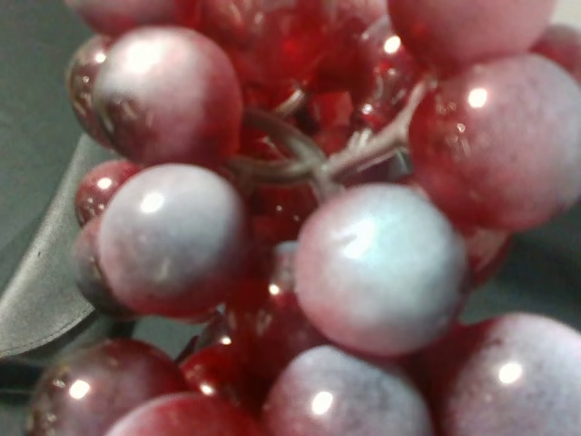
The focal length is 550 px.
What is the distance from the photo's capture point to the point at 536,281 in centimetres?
34.2

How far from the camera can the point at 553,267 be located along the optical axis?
34.6 centimetres

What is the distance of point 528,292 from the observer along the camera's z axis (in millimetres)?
338

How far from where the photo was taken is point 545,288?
33.9cm

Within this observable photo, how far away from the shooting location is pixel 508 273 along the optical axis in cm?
34.6

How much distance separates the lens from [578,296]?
0.333m

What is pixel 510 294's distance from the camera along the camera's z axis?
33.8cm
